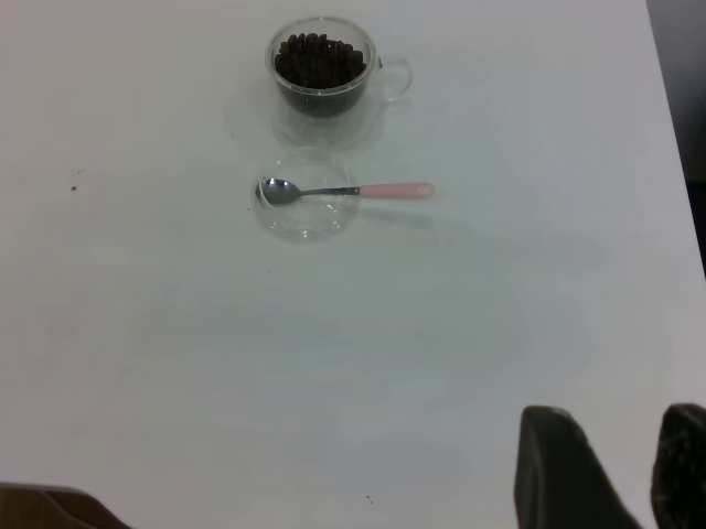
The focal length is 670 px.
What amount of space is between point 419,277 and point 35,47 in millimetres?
438

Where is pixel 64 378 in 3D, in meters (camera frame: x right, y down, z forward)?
(-0.204, 0.078, 0.490)

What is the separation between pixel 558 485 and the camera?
0.094 m

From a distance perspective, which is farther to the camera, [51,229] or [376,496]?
[51,229]

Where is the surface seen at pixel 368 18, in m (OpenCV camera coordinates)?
(0.021, -0.250, 0.667)

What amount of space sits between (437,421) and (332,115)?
10.43 inches

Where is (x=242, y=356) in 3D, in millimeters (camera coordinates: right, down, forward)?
(-78, 64, 496)

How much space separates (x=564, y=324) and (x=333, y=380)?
0.178 meters

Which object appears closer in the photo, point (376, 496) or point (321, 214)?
point (376, 496)

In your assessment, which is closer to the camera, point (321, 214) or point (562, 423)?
point (562, 423)

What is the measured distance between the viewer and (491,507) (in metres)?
0.441

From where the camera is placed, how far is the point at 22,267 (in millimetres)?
535

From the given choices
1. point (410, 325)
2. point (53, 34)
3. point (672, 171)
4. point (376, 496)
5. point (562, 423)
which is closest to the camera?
point (562, 423)

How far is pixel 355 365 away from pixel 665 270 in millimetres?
253

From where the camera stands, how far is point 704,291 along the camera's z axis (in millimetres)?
517

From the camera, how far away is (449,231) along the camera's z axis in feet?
1.793

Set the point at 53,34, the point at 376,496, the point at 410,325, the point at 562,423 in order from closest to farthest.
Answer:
the point at 562,423
the point at 376,496
the point at 410,325
the point at 53,34

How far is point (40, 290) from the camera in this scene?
0.525 m

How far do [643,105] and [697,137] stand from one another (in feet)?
1.592

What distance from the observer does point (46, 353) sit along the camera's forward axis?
0.499 metres

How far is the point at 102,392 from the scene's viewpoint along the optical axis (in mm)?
484

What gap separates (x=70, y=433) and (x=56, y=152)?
0.255 m

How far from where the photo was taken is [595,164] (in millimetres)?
576
